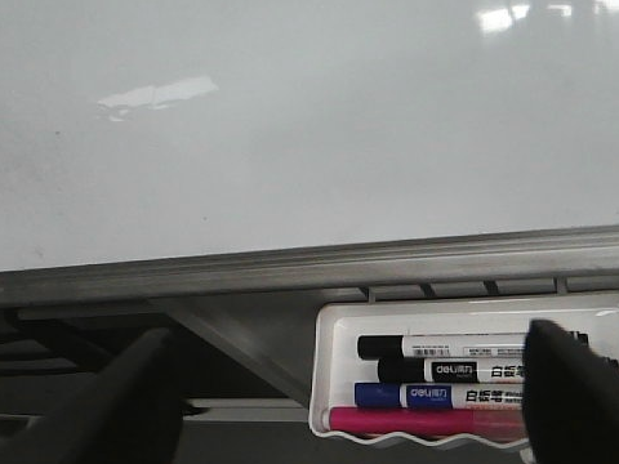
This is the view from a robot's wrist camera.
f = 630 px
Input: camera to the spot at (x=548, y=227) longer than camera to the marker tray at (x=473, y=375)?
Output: No
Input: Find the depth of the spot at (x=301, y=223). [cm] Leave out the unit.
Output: 28.7
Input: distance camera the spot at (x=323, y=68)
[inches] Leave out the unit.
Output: 10.1
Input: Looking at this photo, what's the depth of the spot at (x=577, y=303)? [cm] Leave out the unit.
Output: 38.1
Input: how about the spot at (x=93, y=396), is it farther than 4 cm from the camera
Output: Yes
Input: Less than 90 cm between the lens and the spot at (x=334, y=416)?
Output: Yes
